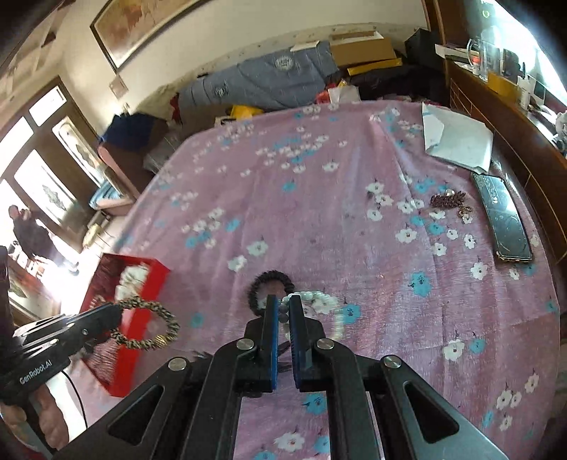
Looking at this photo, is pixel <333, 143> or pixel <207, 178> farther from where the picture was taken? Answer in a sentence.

Between pixel <207, 178> and pixel <333, 143>, the one that lies farther from the camera is pixel <207, 178>.

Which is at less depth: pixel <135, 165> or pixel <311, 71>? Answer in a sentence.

Comparing pixel <135, 165> and pixel <311, 71>, the smaller distance from the camera belongs to pixel <311, 71>.

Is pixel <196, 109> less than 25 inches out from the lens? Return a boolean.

false

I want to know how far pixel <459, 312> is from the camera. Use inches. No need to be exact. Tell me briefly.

The scene depth at pixel <459, 312> is 6 inches.

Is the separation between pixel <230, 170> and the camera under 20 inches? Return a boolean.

true

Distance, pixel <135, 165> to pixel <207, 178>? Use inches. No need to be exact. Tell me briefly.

The distance separating pixel <135, 165> and pixel <207, 178> is roughly 63 inches.

